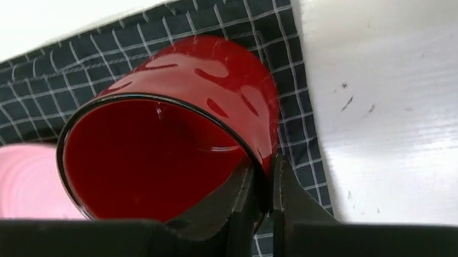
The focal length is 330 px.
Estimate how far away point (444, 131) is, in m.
0.196
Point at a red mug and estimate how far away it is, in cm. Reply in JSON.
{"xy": [161, 138], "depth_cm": 18.4}
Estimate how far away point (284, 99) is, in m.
0.200
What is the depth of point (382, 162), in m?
0.212
